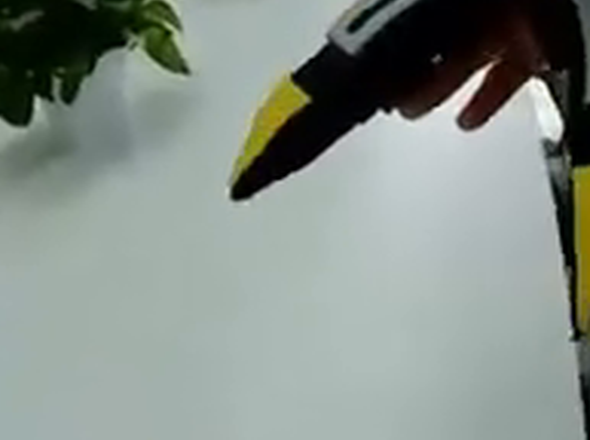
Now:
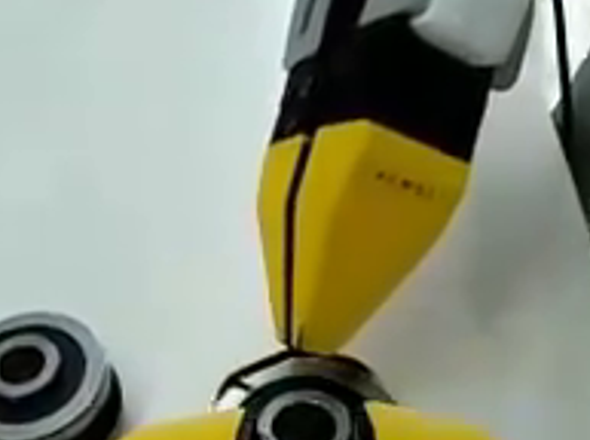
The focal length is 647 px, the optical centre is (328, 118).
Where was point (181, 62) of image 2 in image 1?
[319, 344]
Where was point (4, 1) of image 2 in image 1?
[158, 258]
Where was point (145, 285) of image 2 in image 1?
out of view
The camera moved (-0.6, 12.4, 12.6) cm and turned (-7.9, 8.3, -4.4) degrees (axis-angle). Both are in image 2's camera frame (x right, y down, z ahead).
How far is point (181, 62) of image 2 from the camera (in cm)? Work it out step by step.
Same point in image 1: (319, 344)
Lens distortion: too large to triangulate
Depth by eye: about 32.5 cm
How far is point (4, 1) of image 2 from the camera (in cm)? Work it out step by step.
Same point in image 1: (158, 258)
Lens distortion: too large to triangulate
Depth by eye: about 43.9 cm
